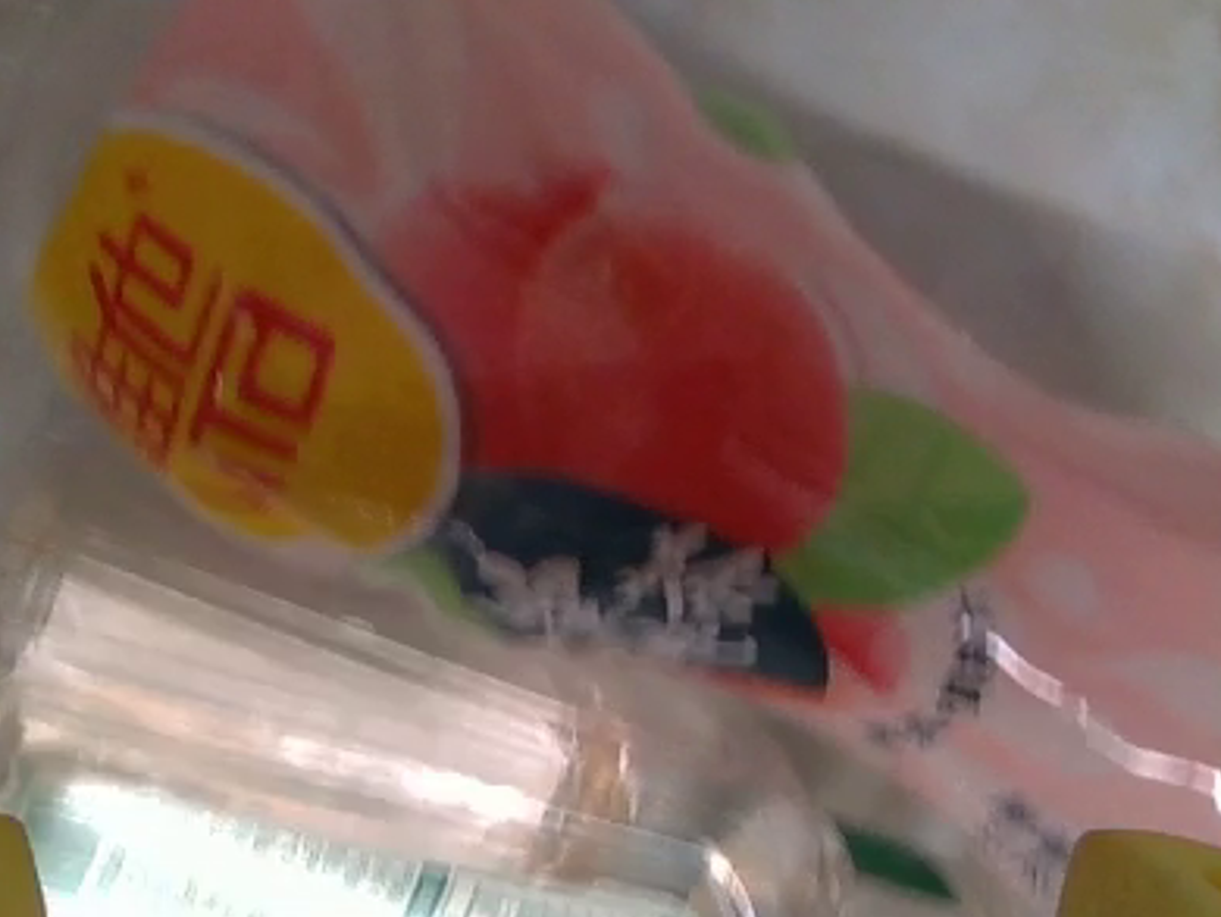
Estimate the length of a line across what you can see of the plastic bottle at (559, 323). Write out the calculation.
True span: about 5.4 cm
Edge pixels: (384, 570), (718, 101)
Apparent span = sqrt((718 - 384)^2 + (570 - 101)^2) = 576 px
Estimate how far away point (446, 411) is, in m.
0.10
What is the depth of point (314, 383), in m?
0.10
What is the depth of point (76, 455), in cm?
15.8
